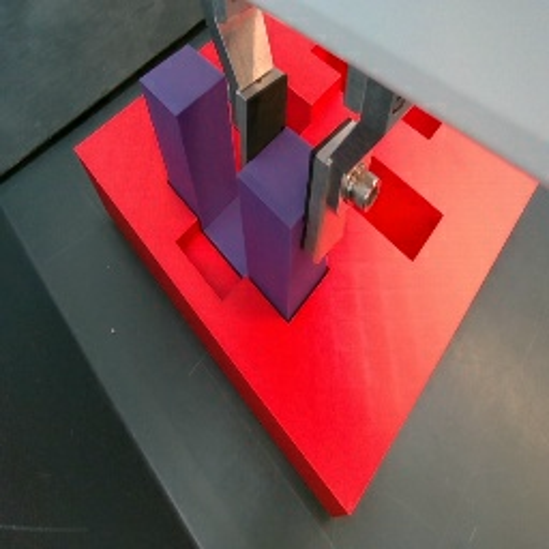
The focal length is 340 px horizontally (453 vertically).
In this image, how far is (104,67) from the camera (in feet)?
1.021

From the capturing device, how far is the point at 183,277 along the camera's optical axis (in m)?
0.183

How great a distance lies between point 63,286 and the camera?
9.62 inches

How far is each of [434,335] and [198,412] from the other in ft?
0.456

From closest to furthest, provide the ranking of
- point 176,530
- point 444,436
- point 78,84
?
1. point 176,530
2. point 444,436
3. point 78,84

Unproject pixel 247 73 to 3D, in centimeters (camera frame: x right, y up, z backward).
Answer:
(-0.8, 5.9, -12.9)

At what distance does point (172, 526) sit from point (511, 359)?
22.1 centimetres

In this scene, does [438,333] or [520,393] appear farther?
[520,393]

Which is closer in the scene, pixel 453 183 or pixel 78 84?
pixel 453 183

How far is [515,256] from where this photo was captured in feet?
0.803

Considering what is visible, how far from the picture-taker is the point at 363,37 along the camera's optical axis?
0.230 ft

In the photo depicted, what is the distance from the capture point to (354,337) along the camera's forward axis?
16.8 centimetres

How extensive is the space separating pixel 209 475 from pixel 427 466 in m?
0.127

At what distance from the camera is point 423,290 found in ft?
0.580

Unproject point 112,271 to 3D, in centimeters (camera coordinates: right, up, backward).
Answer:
(-11.5, 0.3, -24.8)

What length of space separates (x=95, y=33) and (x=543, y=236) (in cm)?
39.7

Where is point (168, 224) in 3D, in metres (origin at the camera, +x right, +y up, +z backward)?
(-0.058, 0.023, -0.197)

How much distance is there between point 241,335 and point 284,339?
22mm

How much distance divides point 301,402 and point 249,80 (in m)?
0.107

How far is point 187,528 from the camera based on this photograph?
0.184 meters

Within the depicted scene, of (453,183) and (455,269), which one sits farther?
(453,183)

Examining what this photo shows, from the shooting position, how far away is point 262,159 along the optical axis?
144 mm

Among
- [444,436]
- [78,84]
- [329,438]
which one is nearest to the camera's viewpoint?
[329,438]
